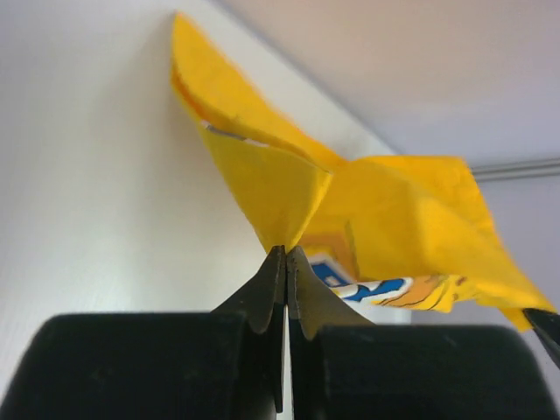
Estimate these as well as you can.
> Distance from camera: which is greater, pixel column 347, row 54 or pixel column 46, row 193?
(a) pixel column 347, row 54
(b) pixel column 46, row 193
(a)
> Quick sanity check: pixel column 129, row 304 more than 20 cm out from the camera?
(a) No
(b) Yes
(b)
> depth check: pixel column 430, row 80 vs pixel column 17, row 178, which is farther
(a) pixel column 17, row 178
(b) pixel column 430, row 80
(b)
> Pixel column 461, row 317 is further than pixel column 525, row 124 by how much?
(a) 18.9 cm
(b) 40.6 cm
(a)
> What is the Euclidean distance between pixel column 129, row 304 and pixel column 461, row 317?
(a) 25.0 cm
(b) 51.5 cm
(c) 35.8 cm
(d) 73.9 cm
(d)
